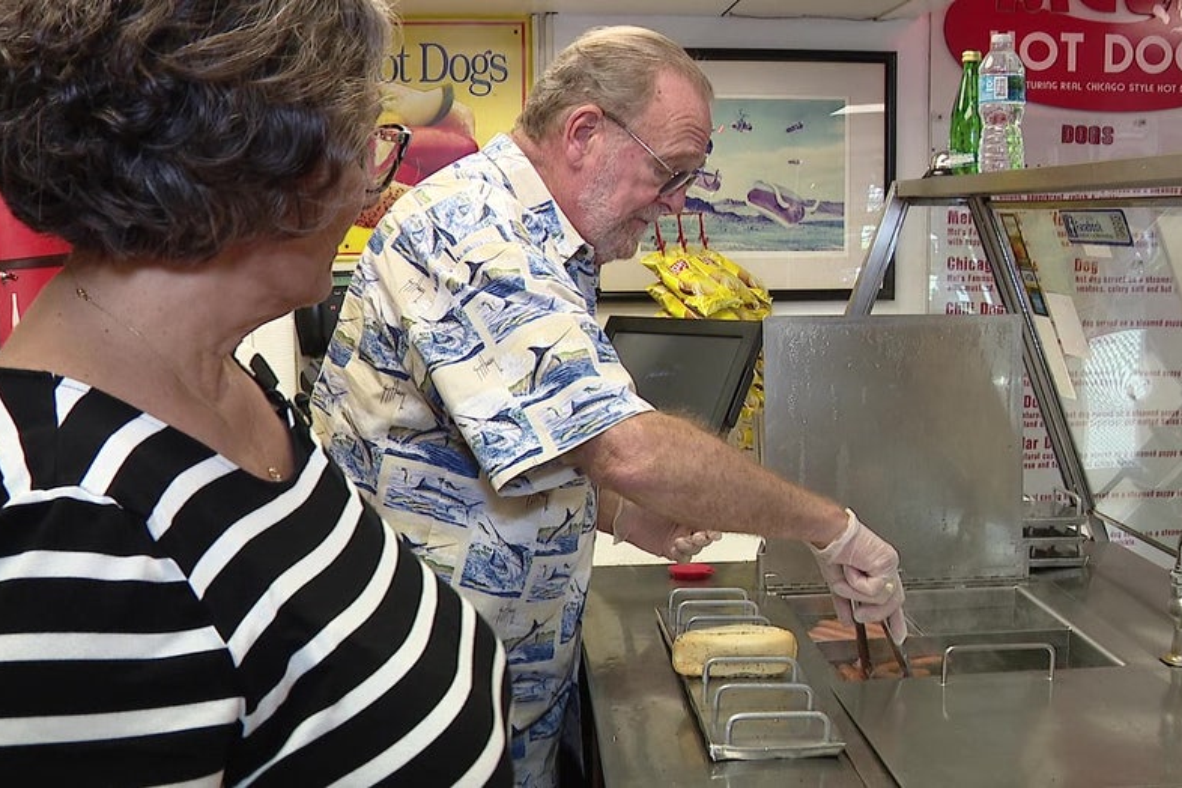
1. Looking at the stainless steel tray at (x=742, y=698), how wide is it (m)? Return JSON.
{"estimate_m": 0.132}
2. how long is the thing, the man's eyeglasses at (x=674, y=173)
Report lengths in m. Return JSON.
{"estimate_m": 0.148}
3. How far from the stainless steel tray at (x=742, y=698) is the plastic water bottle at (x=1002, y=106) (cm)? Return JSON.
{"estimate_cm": 99.6}
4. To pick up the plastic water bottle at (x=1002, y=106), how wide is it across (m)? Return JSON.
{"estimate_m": 0.062}
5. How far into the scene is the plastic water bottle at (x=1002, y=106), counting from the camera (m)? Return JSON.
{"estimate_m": 2.517}
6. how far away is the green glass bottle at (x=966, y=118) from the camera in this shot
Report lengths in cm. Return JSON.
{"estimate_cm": 265.5}
